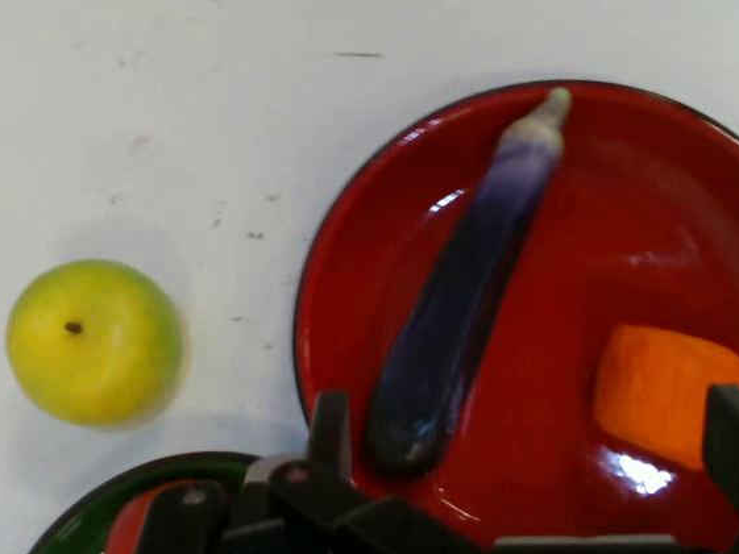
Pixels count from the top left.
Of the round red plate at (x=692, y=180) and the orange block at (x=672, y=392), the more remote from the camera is the round red plate.
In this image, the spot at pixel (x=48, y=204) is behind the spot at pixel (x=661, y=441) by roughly 16.6 cm.
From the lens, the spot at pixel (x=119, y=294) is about 38.5 cm away.
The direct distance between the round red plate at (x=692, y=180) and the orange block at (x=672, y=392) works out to 12.2 cm.
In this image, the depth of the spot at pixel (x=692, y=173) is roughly 38.7 cm.
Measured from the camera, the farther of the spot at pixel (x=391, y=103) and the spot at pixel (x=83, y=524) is the spot at pixel (x=391, y=103).
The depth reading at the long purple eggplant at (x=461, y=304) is 37.4 cm.
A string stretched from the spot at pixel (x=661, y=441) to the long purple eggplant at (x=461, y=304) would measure 10.5 cm.
